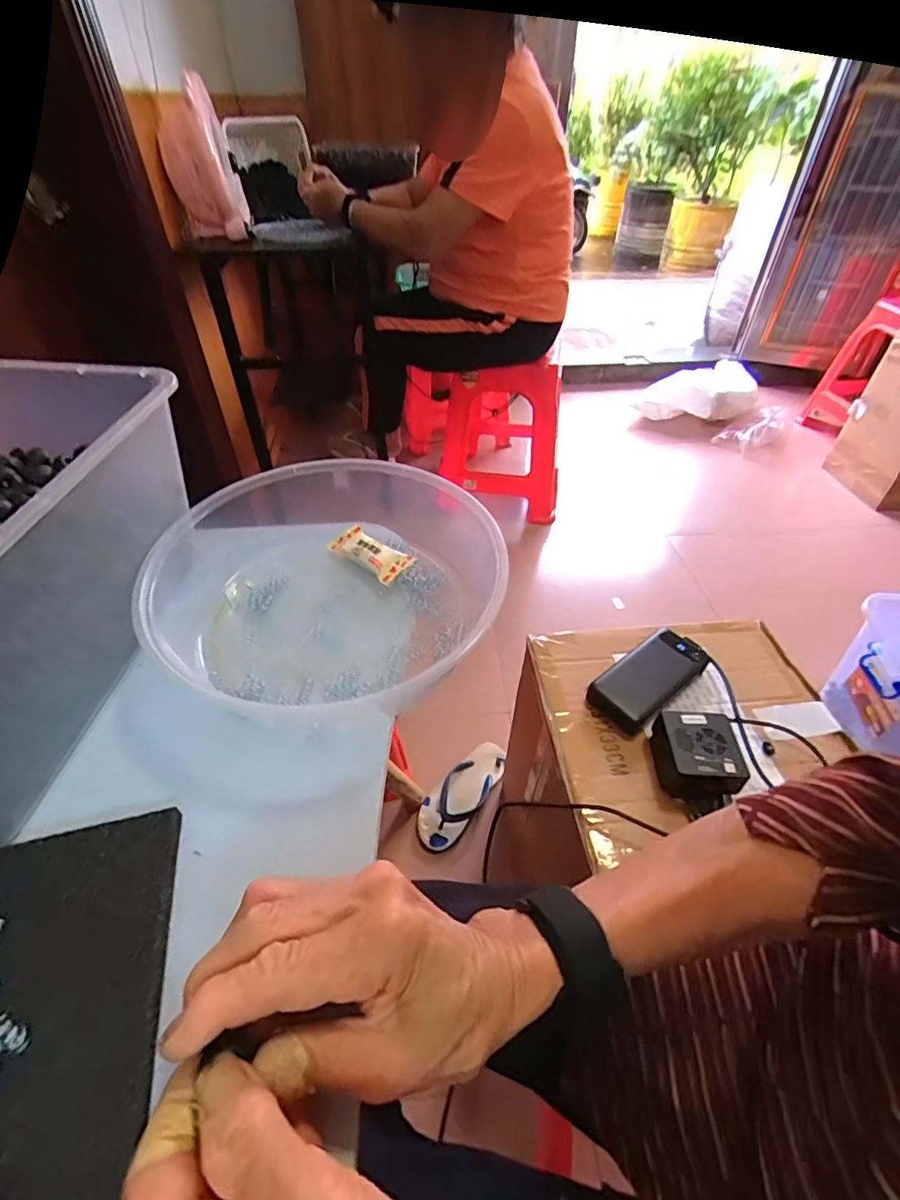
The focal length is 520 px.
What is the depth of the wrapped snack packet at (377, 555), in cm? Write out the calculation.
Edges: (341, 534), (403, 573)
Actual span ≈ 5.9 cm
Apparent span = √((403 − 341)² + (573 − 534)²) = 73 px
Depth = focal length × actual span ÷ apparent span = 520 × 5.9 ÷ 73 = 42.0 cm
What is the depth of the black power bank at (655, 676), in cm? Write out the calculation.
Edges: (603, 719), (689, 639)
Actual span ≈ 14.4 cm
Apparent span = √((689 − 603)² + (719 − 639)²) = 117 px
Depth = focal length × actual span ÷ apparent span = 520 × 14.4 ÷ 117 = 64.0 cm
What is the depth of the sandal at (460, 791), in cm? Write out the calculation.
Edges: (495, 744), (422, 847)
Actual span ≈ 24.0 cm
Apparent span = √((495 − 422)² + (847 − 744)²) = 126 px
Depth = focal length × actual span ÷ apparent span = 520 × 24.0 ÷ 126 = 99.0 cm
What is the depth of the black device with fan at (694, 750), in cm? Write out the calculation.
Edges: (651, 757), (744, 757)
Actual span ≈ 9.7 cm
Apparent span = 744 − 651 = 93 px
Depth = focal length × actual span ÷ apparent span = 520 × 9.7 ÷ 93 = 54.2 cm
